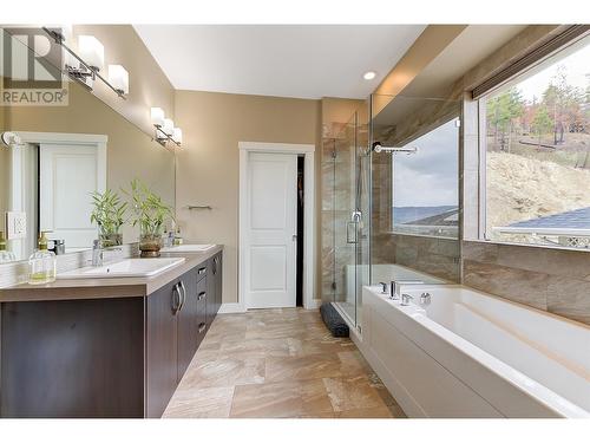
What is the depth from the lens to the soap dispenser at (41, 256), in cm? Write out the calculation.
Edges: (43, 232), (42, 283)
True size across the line of sight ≈ 24.1 cm
Apparent size = √((43 - 42)² + (283 - 232)²) = 51 px
Focal length ≈ 260 px
Depth = focal length × true size / apparent size = 260 × 24.1 / 51 = 122.9 cm
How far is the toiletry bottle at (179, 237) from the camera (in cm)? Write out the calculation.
Edges: (178, 227), (178, 245)
True size across the line of sight ≈ 20.6 cm
Apparent size = 245 - 227 = 18 px
Depth = focal length × true size / apparent size = 260 × 20.6 / 18 = 297.6 cm
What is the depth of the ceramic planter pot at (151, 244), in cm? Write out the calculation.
Edges: (150, 234), (150, 257)
True size across the line of sight ≈ 19.3 cm
Apparent size = 257 - 234 = 23 px
Depth = focal length × true size / apparent size = 260 × 19.3 / 23 = 218.2 cm
